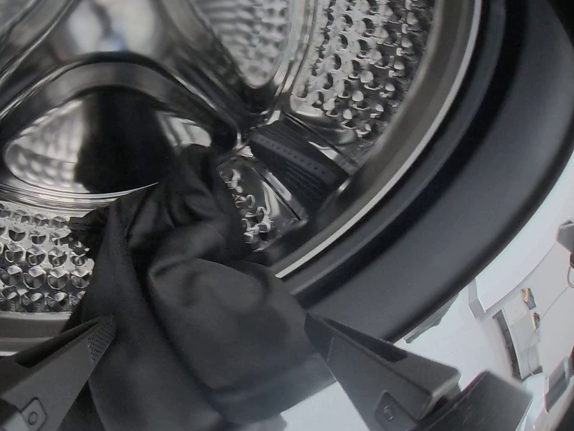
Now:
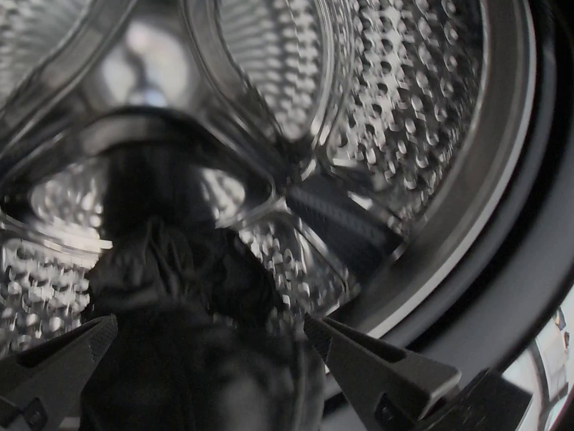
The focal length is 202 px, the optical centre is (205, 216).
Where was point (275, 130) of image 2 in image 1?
[239, 79]
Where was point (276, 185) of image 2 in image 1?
[240, 132]
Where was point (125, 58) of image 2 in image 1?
[92, 11]
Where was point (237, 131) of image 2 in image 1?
[201, 79]
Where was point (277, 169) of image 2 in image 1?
[241, 116]
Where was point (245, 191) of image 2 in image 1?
[211, 137]
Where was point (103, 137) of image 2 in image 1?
[71, 88]
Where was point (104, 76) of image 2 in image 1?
[71, 29]
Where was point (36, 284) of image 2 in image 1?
[16, 237]
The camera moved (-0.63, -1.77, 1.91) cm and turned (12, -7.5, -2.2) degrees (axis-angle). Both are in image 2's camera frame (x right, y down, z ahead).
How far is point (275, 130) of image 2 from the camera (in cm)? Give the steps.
In image 1: (239, 79)
Lens distortion: too large to triangulate
Depth ≈ 23.7 cm
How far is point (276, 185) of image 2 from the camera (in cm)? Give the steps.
In image 1: (240, 132)
Lens distortion: small
With the camera's turn undone = (240, 132) rotated by (-12, 7.5, 2.2) degrees = (267, 178)
Shift in x = 267 - 276 = -9 px, too small to triangulate
Depth ≈ 28.8 cm
